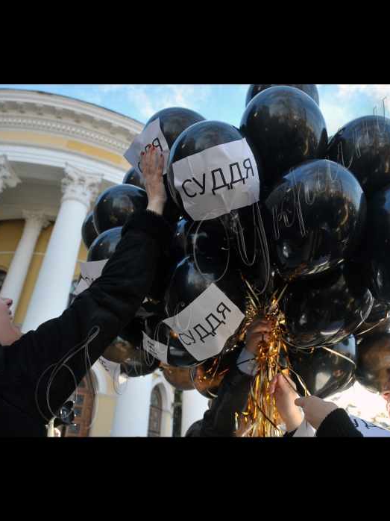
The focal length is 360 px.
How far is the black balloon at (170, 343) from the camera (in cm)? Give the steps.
Edges: (146, 318), (191, 367)
True size ≈ 31.9 cm
Size in the image = √((191 - 146)² + (367 - 318)²) = 67 px
Distance from the camera = focal length × true size / size in the image = 360 × 31.9 / 67 = 171.4 cm
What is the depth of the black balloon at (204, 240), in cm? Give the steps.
Edges: (172, 243), (229, 243)
True size ≈ 26.5 cm
Size in the image = 229 - 172 = 57 px
Distance from the camera = focal length × true size / size in the image = 360 × 26.5 / 57 = 167.4 cm
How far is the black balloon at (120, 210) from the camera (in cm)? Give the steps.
Edges: (93, 215), (147, 196)
True size ≈ 32.5 cm
Size in the image = √((147 - 93)² + (215 - 196)²) = 57 px
Distance from the camera = focal length × true size / size in the image = 360 × 32.5 / 57 = 205.3 cm
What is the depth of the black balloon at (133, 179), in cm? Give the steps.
Edges: (122, 180), (144, 186)
True size ≈ 15.1 cm
Size in the image = √((144 - 122)² + (186 - 180)²) = 23 px
Distance from the camera = focal length × true size / size in the image = 360 × 15.1 / 23 = 236.3 cm
